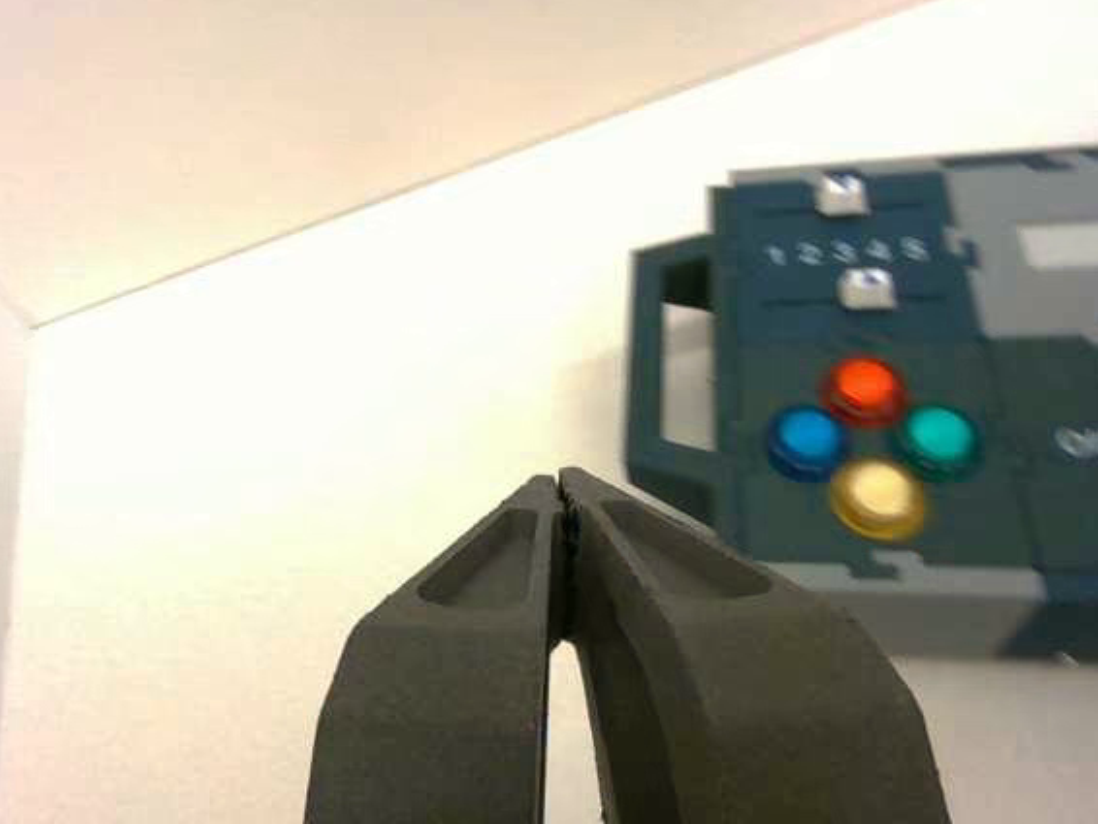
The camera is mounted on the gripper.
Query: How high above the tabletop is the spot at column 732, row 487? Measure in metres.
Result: 0.084
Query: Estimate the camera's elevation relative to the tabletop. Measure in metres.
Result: 0.398
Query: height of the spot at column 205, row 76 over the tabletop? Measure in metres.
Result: 0.131
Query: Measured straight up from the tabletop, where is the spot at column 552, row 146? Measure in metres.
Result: 0.000
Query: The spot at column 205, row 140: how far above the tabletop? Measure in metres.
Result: 0.091
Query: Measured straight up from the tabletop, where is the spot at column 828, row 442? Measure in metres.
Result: 0.092
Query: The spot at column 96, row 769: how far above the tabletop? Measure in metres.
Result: 0.000
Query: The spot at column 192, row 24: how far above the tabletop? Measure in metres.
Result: 0.161
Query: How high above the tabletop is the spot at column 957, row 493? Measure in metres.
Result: 0.085
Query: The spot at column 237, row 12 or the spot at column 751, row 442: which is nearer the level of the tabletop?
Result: spot at column 751, row 442
